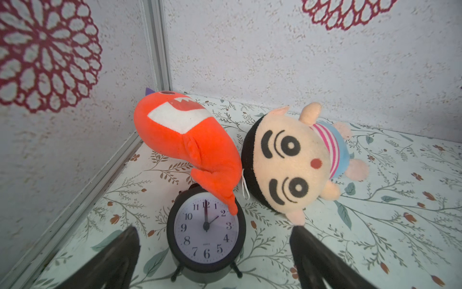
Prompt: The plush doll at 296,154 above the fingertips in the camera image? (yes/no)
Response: Yes.

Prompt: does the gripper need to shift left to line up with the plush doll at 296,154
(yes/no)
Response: No

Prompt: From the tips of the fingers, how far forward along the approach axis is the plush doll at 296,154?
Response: Still 0.083 m.

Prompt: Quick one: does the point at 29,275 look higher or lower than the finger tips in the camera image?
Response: The point at 29,275 is lower in the camera image.

